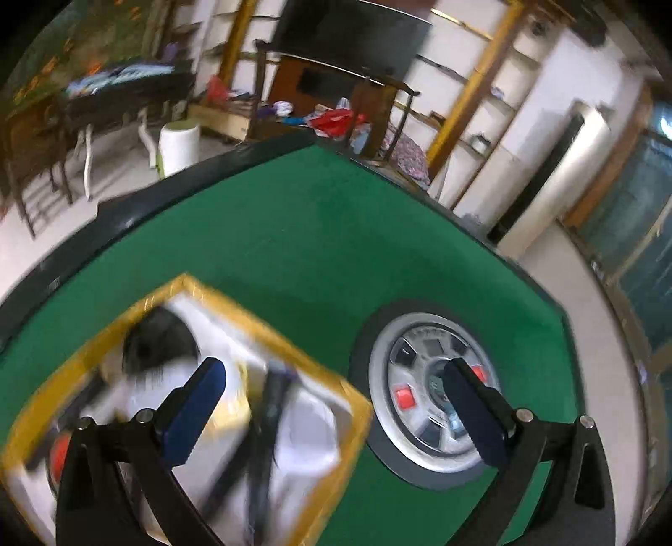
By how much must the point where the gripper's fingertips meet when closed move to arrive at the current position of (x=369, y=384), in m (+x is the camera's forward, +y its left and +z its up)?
(0.102, -0.032, -0.061)

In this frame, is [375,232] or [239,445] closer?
[239,445]

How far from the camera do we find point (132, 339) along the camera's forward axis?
148 mm

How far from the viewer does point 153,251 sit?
232 millimetres

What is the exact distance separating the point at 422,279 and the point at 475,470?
27.2cm

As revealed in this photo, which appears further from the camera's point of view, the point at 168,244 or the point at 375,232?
the point at 375,232

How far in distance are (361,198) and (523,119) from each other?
2.024 meters

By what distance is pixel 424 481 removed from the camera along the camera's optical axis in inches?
7.00

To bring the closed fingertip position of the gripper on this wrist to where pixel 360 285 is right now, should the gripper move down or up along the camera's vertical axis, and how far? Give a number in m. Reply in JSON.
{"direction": "up", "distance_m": 0.033}

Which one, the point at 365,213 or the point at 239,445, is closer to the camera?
the point at 239,445

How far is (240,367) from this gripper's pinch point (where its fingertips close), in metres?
0.096

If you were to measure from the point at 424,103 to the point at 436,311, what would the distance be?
78.78 inches

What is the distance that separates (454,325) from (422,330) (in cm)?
6.5

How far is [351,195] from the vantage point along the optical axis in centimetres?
44.8

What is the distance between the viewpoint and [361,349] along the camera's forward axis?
0.835 ft

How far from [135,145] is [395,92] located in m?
2.115

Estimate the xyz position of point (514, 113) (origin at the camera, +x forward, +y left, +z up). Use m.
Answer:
(1.240, -1.317, 1.244)

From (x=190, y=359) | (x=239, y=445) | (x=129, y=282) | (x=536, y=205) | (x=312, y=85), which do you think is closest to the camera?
(x=239, y=445)

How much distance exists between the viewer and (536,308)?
18.52 inches

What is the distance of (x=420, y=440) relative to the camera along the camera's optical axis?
206 mm

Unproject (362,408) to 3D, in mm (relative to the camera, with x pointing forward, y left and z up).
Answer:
(171, -20, -91)

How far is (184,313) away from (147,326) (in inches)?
1.46

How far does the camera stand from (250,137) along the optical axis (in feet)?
3.634

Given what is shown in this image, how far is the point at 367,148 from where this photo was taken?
1.318 metres

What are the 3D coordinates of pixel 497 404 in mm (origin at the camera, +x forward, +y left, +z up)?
(67, -54, -41)

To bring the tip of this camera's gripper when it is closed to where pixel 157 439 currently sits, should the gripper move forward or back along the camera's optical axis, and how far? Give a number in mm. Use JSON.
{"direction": "back", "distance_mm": 78}

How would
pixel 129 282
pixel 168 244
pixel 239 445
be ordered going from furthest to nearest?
pixel 168 244
pixel 129 282
pixel 239 445
